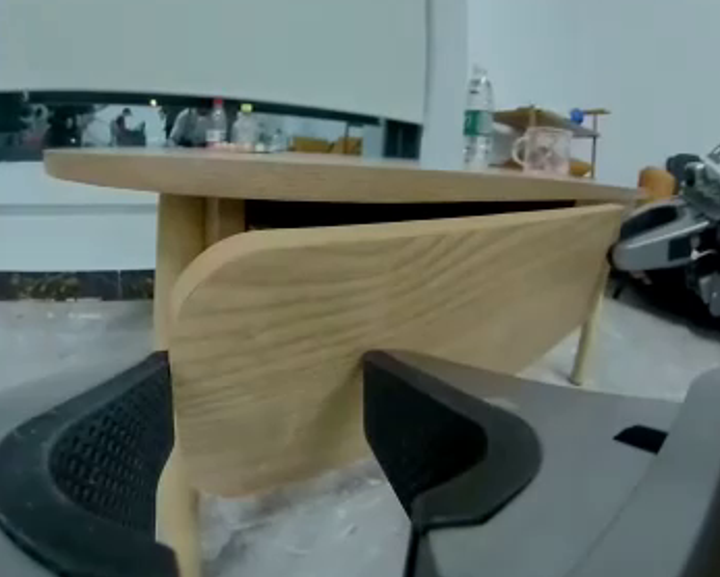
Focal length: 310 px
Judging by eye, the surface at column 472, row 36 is 105 cm from the camera.
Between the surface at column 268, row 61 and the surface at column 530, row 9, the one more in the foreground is the surface at column 268, row 61.
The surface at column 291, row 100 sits 94 cm from the camera.
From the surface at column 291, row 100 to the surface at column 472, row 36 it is 82 cm.
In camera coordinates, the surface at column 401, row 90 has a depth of 118 cm.
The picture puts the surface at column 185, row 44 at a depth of 66 cm.
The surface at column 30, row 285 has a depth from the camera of 56 cm.
